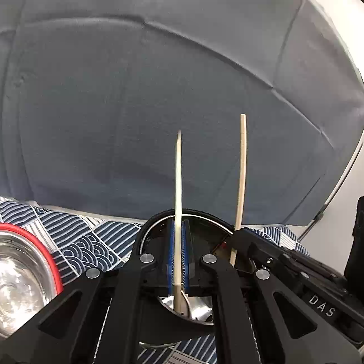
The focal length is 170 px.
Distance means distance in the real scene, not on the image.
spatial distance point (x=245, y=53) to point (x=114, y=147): 0.23 m.
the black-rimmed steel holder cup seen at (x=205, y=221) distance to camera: 0.16 m.
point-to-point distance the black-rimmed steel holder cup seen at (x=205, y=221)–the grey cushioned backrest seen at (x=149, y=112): 0.15 m.
